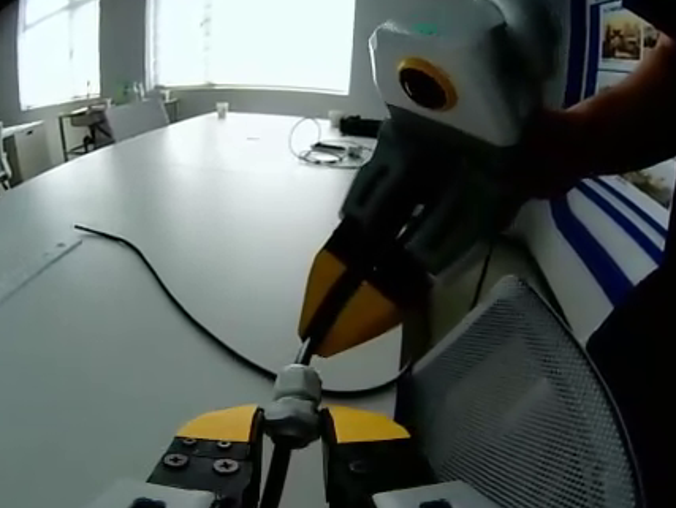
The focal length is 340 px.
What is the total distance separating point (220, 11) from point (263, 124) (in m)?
1.517

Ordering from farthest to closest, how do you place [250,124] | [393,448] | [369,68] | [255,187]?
[369,68] → [250,124] → [255,187] → [393,448]

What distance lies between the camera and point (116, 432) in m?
0.227

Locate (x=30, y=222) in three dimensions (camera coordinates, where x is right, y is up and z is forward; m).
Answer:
(-0.691, 0.077, 0.522)

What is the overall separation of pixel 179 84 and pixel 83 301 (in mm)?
2806

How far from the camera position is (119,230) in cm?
53.8

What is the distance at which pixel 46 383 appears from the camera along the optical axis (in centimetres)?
24.1

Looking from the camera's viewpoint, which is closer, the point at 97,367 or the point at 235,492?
the point at 235,492

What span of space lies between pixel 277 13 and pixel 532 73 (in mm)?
2675

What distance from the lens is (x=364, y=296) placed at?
0.527ft

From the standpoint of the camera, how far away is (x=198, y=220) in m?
0.605

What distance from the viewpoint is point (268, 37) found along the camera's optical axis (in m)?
2.165

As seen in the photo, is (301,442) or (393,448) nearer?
(393,448)

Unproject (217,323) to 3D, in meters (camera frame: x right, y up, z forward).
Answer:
(-0.143, -0.084, 0.379)

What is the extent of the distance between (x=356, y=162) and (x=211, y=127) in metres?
0.816

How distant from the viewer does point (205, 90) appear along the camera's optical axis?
2407 mm

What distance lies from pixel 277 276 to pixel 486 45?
0.425m

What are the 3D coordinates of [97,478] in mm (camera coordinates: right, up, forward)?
(-197, -196, 182)

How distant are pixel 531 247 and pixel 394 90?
2.702 metres

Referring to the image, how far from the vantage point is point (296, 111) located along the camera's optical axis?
2.376m

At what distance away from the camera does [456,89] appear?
113mm

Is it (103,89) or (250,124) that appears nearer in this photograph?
(250,124)

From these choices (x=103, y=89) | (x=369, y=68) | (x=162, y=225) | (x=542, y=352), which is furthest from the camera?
(x=103, y=89)
